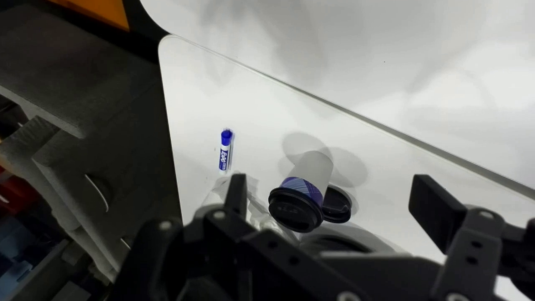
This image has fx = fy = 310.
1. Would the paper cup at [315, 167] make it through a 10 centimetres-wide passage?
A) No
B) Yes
B
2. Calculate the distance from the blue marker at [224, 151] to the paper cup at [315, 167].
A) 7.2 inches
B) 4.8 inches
A
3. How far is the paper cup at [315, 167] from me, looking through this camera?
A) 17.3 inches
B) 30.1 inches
A
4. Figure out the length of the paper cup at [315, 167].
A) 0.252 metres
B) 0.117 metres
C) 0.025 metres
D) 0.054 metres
B
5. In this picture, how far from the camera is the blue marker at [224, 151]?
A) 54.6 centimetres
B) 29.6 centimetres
A
